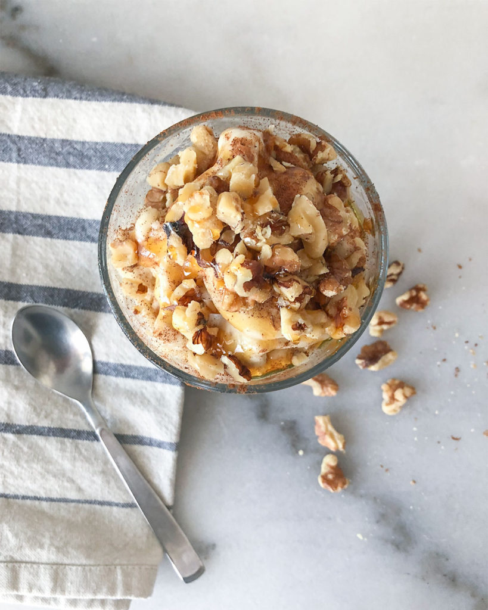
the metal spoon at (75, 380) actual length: 0.142 m
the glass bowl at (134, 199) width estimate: 0.112 m
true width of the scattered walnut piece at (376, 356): 0.012 m
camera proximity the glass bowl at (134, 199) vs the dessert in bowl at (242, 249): the dessert in bowl
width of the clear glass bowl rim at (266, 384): 0.112 m
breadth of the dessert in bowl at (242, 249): 0.101 m
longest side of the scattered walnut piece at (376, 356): 0.019 m
